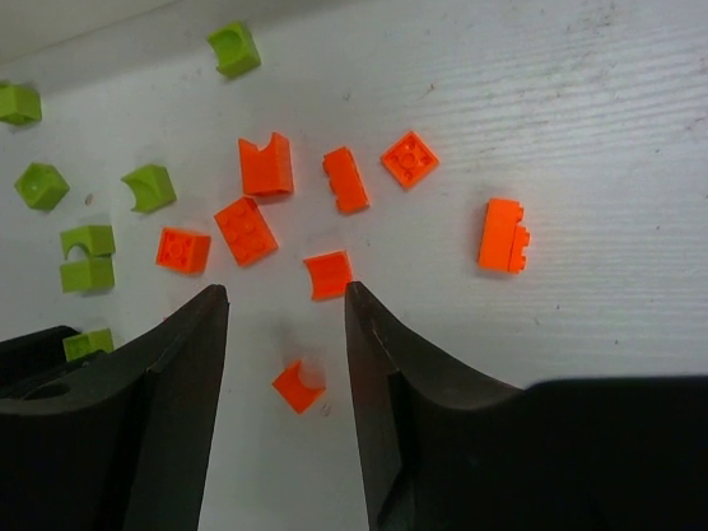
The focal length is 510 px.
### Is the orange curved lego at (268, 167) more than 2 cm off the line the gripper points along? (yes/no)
no

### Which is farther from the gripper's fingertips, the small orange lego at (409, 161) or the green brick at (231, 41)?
the green brick

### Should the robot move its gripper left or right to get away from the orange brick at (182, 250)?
right

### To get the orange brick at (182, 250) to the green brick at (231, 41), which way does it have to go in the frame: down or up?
up

